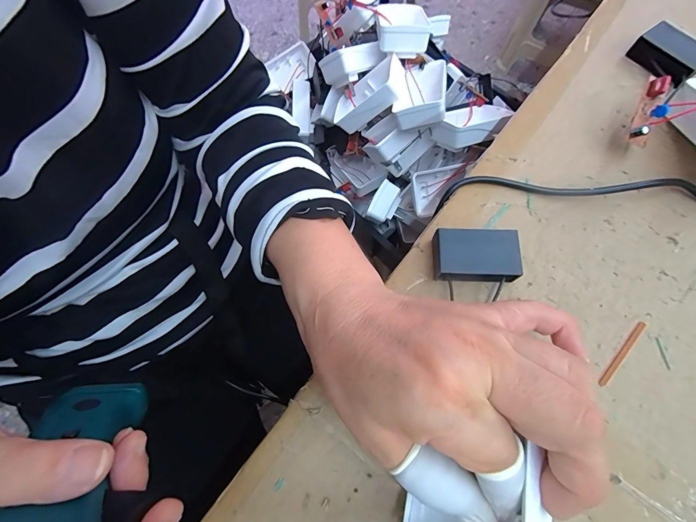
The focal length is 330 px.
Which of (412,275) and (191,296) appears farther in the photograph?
(191,296)

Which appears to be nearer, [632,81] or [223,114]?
[223,114]

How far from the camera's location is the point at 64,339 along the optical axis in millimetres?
272

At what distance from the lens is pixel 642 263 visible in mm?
210

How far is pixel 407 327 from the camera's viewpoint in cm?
13.5

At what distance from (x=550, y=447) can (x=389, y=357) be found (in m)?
0.061

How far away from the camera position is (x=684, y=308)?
19.9cm

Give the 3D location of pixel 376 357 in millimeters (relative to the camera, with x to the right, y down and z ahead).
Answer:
(11, 38, 129)

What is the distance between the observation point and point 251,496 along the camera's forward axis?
168 mm

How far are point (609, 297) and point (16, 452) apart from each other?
294mm

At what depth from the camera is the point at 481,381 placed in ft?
0.378

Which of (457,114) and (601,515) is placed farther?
(457,114)

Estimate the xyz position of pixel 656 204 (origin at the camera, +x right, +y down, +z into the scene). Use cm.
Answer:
(20.8, -3.8, 22.4)

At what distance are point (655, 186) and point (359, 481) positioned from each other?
26.2 cm

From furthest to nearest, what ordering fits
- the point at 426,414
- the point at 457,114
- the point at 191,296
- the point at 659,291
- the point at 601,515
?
the point at 457,114, the point at 191,296, the point at 659,291, the point at 601,515, the point at 426,414

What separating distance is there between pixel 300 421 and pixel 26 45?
9.04 inches

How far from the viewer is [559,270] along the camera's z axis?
0.210 meters

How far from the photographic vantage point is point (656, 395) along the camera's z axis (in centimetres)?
18.2

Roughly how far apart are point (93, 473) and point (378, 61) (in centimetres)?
43.9

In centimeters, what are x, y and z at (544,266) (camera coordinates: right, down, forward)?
(12.5, 0.4, 21.1)

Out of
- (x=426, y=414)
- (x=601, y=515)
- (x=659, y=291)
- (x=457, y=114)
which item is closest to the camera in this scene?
(x=426, y=414)

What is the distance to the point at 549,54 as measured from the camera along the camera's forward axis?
121.8 centimetres

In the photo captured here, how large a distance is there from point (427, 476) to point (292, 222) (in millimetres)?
140
